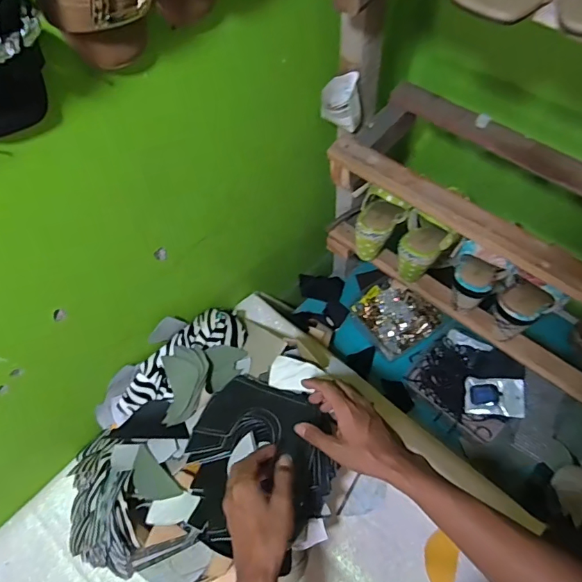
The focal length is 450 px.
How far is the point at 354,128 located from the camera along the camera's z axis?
0.69 metres

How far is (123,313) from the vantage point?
64.1cm

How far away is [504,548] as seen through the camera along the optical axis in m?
0.43

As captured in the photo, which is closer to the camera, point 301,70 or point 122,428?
point 301,70

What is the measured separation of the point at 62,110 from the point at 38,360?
1.049 ft

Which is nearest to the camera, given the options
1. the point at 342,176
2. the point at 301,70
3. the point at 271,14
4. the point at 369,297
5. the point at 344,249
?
the point at 271,14

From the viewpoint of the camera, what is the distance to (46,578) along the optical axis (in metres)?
0.68

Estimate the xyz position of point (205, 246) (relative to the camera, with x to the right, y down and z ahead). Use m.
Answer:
(-0.136, -0.070, 0.721)

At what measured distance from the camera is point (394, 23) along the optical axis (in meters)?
0.76

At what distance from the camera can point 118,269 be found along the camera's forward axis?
0.59 m

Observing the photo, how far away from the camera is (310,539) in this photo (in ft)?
1.97

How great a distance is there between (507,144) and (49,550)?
3.045 ft

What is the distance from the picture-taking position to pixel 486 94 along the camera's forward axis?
0.81 metres

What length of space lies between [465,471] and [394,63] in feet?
2.39

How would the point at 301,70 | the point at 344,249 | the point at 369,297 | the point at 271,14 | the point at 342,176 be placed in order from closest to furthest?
the point at 271,14 < the point at 301,70 < the point at 342,176 < the point at 344,249 < the point at 369,297

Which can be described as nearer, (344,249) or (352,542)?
(352,542)

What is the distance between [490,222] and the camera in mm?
596

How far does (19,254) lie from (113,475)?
0.37 meters

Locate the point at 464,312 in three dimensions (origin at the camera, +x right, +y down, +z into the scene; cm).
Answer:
(28.0, 3.5, 73.2)

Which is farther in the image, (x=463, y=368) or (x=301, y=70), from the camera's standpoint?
(x=463, y=368)

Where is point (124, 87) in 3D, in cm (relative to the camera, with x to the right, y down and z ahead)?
(-16.2, -19.8, 44.0)

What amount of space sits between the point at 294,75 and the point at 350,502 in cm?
64.6

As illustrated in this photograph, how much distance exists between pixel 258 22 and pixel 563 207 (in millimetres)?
676
